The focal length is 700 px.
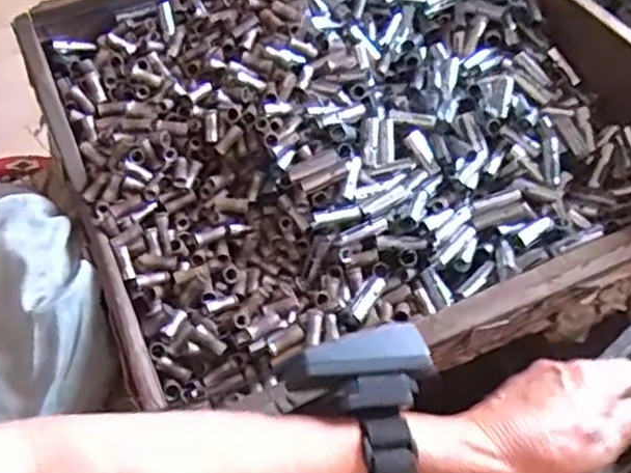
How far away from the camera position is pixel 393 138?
56.2 cm

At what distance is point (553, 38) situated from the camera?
60.3 centimetres

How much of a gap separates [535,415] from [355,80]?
312 millimetres

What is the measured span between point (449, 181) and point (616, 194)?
0.127m

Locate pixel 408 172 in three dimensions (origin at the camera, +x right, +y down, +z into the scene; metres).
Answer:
(0.072, -0.050, 0.552)

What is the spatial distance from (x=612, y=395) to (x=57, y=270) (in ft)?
1.184

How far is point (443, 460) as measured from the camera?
1.129ft

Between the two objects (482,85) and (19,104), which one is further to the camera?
(19,104)

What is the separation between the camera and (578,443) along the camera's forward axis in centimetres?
36.3

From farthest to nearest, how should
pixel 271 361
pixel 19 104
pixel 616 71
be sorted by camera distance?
pixel 19 104
pixel 616 71
pixel 271 361

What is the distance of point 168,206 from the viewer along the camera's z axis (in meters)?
0.530

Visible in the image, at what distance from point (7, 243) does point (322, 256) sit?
0.225 meters

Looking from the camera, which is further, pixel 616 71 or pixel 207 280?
pixel 616 71

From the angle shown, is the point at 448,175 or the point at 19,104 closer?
the point at 448,175

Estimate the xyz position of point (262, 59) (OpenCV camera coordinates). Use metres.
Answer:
(-0.043, -0.142, 0.559)

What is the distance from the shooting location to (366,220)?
1.707 feet

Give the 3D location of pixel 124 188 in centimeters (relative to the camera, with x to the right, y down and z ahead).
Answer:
(-14.5, -3.7, 52.2)

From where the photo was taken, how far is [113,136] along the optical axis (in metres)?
0.535

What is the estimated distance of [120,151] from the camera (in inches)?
20.81

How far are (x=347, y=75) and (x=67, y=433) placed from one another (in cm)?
37.9

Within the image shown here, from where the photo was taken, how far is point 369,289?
0.489 m

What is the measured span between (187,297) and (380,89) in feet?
0.783

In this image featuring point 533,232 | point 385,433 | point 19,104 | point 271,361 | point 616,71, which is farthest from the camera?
point 19,104
